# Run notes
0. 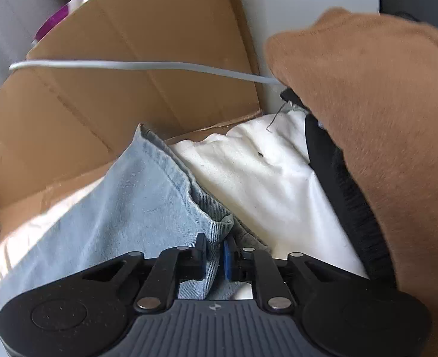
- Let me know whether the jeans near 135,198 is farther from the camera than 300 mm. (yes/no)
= No
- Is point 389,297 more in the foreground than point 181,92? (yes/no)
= Yes
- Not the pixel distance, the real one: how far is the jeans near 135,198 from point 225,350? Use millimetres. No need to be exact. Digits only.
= 207
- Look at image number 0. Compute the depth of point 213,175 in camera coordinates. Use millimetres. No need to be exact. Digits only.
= 227
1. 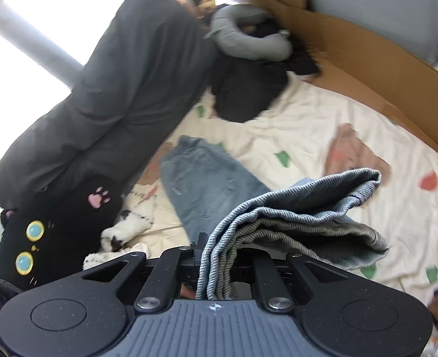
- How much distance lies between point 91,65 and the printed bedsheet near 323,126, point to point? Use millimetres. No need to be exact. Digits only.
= 759
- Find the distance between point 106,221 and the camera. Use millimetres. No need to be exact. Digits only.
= 712
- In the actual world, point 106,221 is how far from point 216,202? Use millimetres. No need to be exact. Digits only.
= 408
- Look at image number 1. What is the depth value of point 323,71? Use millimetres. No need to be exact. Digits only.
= 685
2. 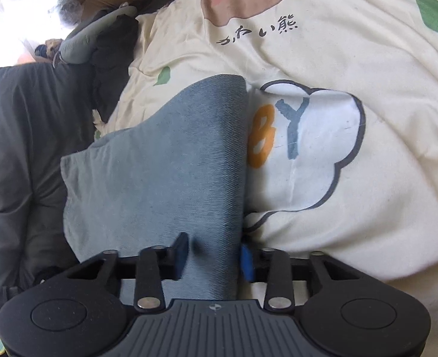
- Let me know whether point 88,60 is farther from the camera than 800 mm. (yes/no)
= No
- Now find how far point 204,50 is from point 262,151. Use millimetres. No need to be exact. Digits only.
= 185
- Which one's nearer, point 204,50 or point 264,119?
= point 264,119
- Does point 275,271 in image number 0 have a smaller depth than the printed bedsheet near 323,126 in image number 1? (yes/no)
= Yes
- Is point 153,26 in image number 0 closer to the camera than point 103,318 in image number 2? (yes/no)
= No
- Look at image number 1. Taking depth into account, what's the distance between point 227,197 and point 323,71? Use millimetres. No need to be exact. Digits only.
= 575
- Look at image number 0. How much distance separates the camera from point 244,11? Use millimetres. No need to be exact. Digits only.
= 176
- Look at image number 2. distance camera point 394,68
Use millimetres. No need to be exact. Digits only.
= 96
